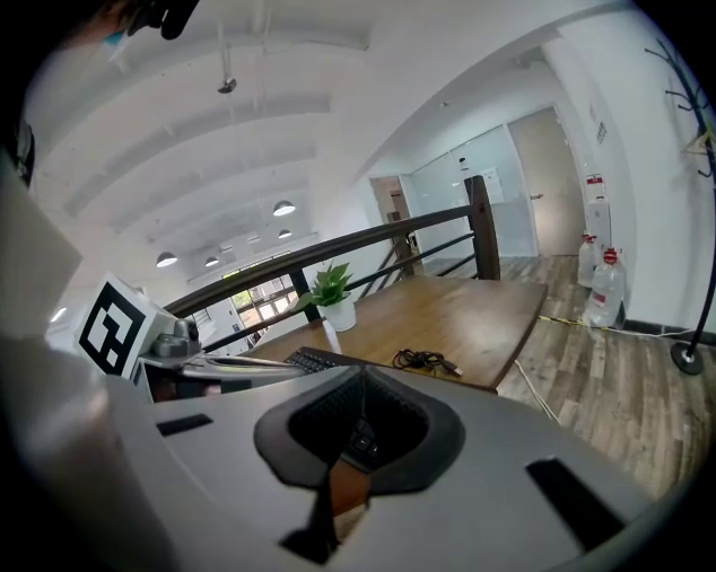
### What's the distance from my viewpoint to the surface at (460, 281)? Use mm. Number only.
584

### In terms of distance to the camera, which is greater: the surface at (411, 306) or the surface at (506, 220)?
surface at (506, 220)

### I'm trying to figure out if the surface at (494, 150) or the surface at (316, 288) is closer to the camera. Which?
surface at (316, 288)

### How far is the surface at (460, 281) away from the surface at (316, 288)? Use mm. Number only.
510

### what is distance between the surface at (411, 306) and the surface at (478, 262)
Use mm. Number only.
1188

